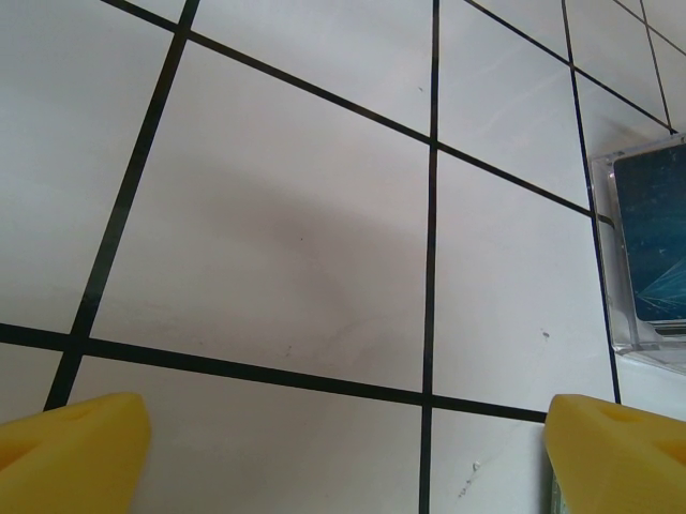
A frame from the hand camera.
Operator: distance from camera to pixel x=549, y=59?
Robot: 23.8 cm.
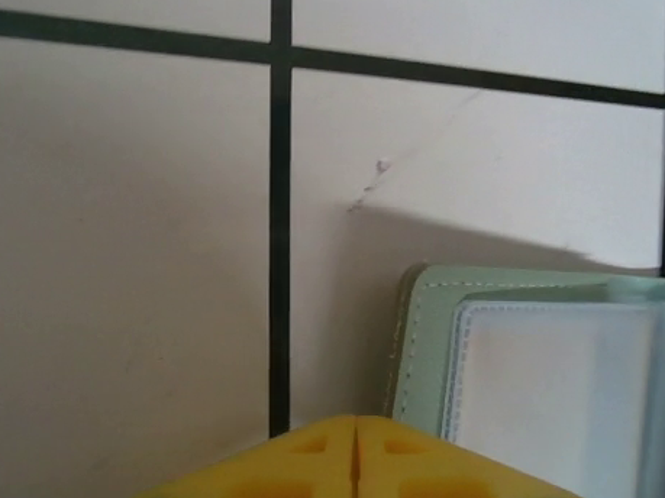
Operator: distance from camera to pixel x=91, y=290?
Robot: 9.0 cm.
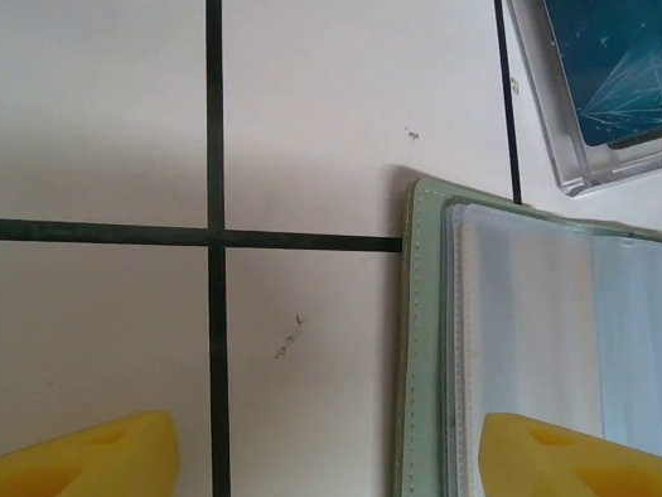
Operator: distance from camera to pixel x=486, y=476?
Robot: 9.1 cm.
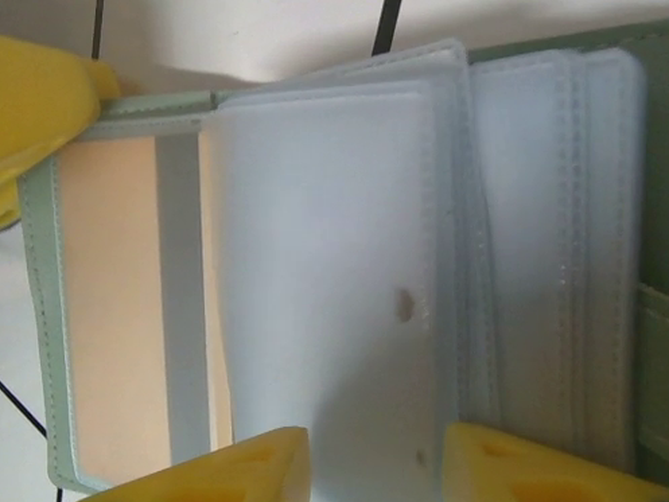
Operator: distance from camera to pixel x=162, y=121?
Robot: 11.6 cm.
